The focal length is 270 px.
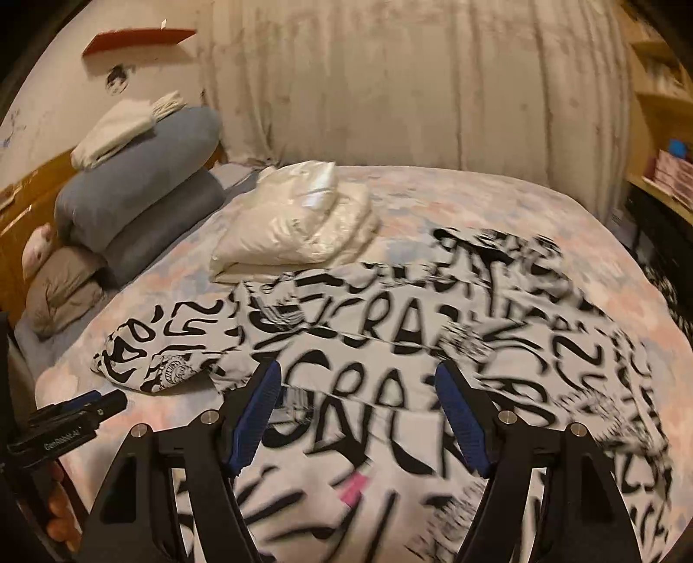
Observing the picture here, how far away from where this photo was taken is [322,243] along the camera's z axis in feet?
1.766

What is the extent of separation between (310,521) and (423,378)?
25.4 cm

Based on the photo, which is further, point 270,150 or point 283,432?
point 270,150

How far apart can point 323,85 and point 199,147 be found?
2.971 feet

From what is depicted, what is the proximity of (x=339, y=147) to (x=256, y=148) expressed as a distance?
592 mm

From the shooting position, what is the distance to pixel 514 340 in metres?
0.409

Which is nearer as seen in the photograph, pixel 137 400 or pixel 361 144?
pixel 137 400

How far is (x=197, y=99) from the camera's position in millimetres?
1302

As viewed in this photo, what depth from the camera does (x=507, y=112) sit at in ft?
3.329

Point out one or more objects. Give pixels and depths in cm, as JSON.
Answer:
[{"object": "curtain", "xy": [412, 87], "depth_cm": 110.7}]

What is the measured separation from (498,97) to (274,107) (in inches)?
52.34

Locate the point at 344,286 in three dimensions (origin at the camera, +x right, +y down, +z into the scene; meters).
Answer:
(-0.017, -0.017, 0.531)

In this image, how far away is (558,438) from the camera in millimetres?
63

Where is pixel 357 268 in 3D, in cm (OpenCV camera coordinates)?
(0.8, -5.5, 56.1)

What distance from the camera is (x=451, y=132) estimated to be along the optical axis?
1210 millimetres

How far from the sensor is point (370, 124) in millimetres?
1307

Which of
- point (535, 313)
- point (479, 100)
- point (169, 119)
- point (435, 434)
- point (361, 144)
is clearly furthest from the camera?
point (361, 144)

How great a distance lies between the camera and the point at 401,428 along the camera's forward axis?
313mm
